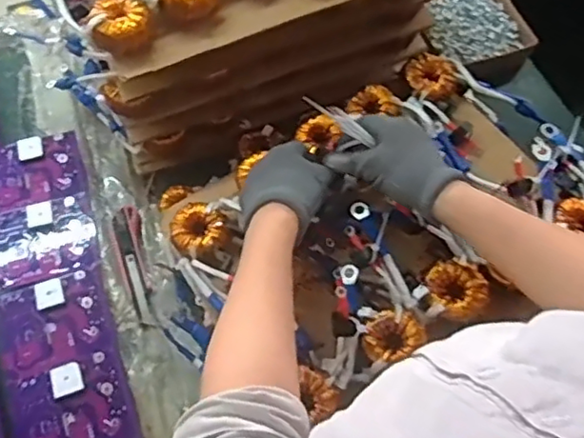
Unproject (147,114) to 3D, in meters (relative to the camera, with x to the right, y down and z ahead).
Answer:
(-0.166, -0.119, 0.674)

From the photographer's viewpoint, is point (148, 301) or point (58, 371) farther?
point (148, 301)

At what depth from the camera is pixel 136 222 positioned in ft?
2.505

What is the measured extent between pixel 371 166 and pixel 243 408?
284 millimetres

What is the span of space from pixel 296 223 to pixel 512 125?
352 millimetres

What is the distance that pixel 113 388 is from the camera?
0.671m

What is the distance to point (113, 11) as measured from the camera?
57.2cm

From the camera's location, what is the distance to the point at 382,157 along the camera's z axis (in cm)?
59.5

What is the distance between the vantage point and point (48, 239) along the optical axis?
28.50 inches

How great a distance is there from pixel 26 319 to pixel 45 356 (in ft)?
0.168

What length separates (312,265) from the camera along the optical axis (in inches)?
25.99

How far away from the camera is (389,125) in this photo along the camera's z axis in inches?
24.02

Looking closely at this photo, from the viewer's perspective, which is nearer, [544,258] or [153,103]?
[544,258]

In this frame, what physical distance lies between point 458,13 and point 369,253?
0.469 metres

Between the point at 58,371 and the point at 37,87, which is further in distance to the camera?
the point at 37,87

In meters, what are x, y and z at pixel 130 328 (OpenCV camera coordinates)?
(-0.192, 0.127, 0.717)

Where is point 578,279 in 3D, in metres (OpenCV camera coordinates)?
(0.227, 0.045, 0.541)

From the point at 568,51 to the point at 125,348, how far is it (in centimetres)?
178.3

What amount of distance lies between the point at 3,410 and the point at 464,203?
52.3cm

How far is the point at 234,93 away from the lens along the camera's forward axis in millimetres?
720

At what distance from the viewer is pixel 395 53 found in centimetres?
80.4

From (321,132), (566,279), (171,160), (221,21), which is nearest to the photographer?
(566,279)

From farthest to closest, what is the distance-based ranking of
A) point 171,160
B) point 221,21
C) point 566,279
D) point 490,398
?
point 171,160 > point 221,21 > point 566,279 > point 490,398
